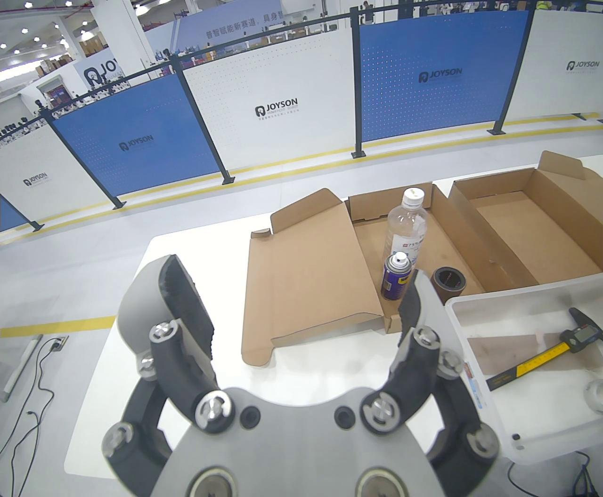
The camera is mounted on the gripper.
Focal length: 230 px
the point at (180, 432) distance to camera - 0.36 meters.
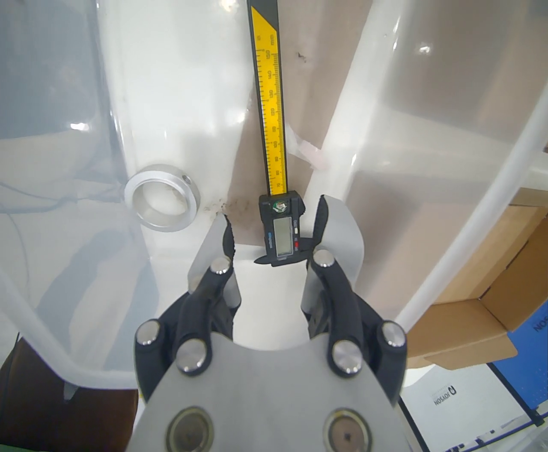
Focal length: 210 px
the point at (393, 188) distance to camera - 0.13 meters.
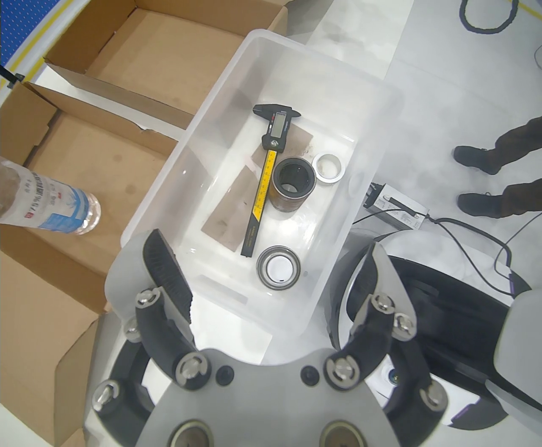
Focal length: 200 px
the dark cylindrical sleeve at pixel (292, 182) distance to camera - 0.28 meters.
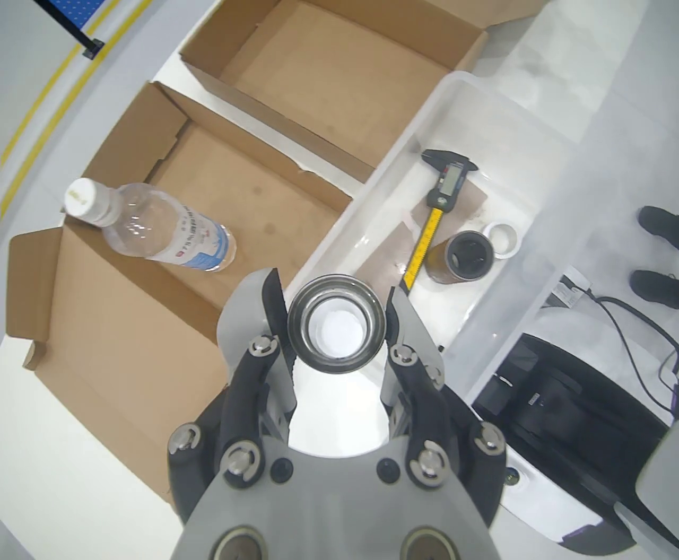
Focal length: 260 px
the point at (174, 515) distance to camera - 0.34 meters.
